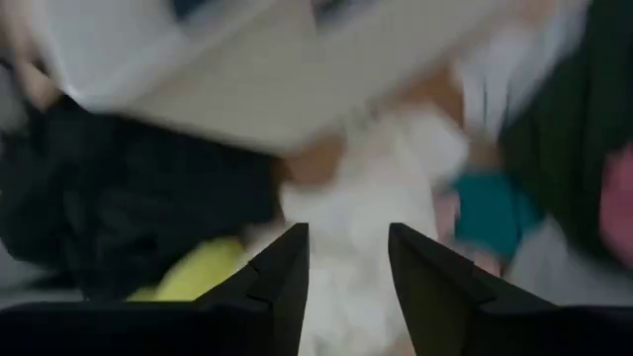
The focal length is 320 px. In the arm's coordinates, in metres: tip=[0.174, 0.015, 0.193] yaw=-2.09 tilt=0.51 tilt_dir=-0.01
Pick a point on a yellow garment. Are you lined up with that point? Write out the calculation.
Yellow garment: pixel (208, 266)
Where the gripper would land: (383, 217)
Gap right in the picture ~ -0.144 m
Gap up in the picture ~ -0.042 m
Picture right, in the arm's axes = (cos(yaw), sin(yaw)) = (cos(-2.09), sin(-2.09)) = (-0.496, -0.868)
Picture up, in the arm's axes = (-sin(yaw), cos(yaw)) = (0.868, -0.496)
Move = gap right * picture right + gap up * picture up = -0.144 * (-0.496, -0.868) + (-0.042) * (0.868, -0.496) = (0.035, 0.146) m
New position = tip + move = (0.174, 0.015) + (0.035, 0.146) = (0.209, 0.161) m
Distance to move = sqrt(0.035**2 + 0.146**2) = 0.150 m
Lined up (within 0.02 m)? 0.150 >= 0.02, so no
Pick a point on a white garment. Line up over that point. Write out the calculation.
White garment: pixel (409, 152)
Where the gripper would land: (383, 217)
Gap right in the picture ~ 0.024 m
Gap up in the picture ~ 0.060 m
Picture right, in the arm's axes = (cos(yaw), sin(yaw)) = (cos(-2.09), sin(-2.09)) = (-0.496, -0.868)
Picture up, in the arm's axes = (-sin(yaw), cos(yaw)) = (0.868, -0.496)
Move = gap right * picture right + gap up * picture up = 0.024 * (-0.496, -0.868) + 0.060 * (0.868, -0.496) = (0.040, -0.051) m
New position = tip + move = (0.174, 0.015) + (0.040, -0.051) = (0.214, -0.036) m
Distance to move = sqrt(0.040**2 + (-0.051)**2) = 0.065 m
Lined up before the move (within 0.02 m)? 0.065 >= 0.02, so no
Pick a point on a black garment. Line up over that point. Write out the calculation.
Black garment: pixel (124, 189)
Where the gripper would land: (383, 217)
Gap right in the picture ~ -0.210 m
Gap up in the picture ~ 0.024 m
Picture right, in the arm's axes = (cos(yaw), sin(yaw)) = (cos(-2.09), sin(-2.09)) = (-0.496, -0.868)
Picture up, in the arm's axes = (-sin(yaw), cos(yaw)) = (0.868, -0.496)
Move = gap right * picture right + gap up * picture up = -0.210 * (-0.496, -0.868) + 0.024 * (0.868, -0.496) = (0.125, 0.170) m
New position = tip + move = (0.174, 0.015) + (0.125, 0.170) = (0.299, 0.185) m
Distance to move = sqrt(0.125**2 + 0.170**2) = 0.211 m
Lined up before the move (within 0.02 m)? 0.211 >= 0.02, so no
